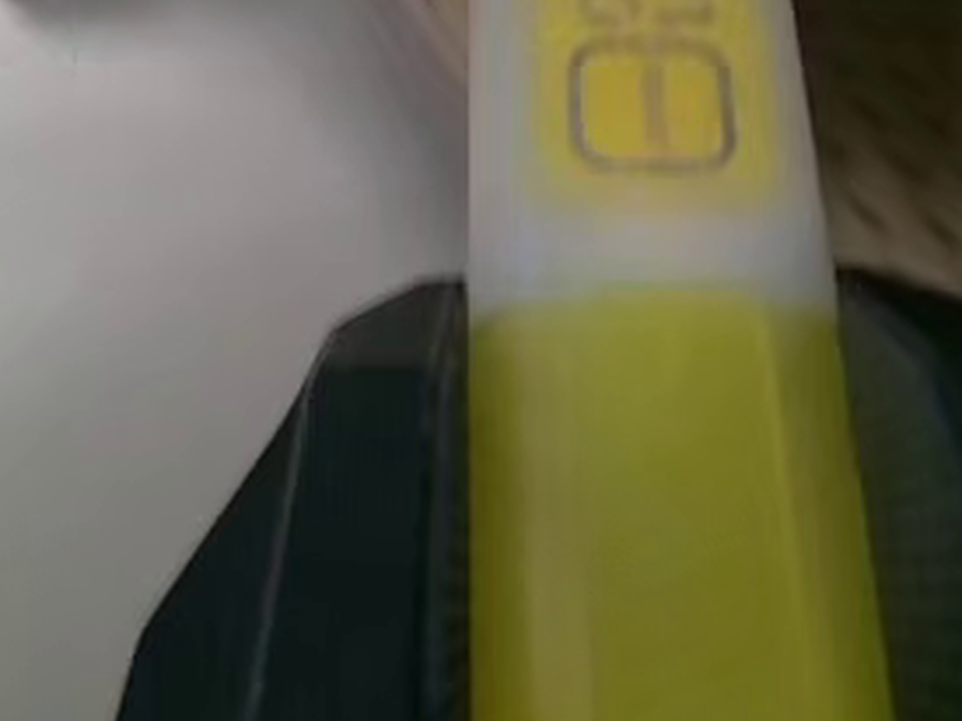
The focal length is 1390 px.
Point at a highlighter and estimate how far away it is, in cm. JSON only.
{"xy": [645, 449], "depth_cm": 8.4}
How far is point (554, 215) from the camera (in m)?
0.093
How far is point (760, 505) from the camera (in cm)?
8.2
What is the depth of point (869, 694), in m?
0.077
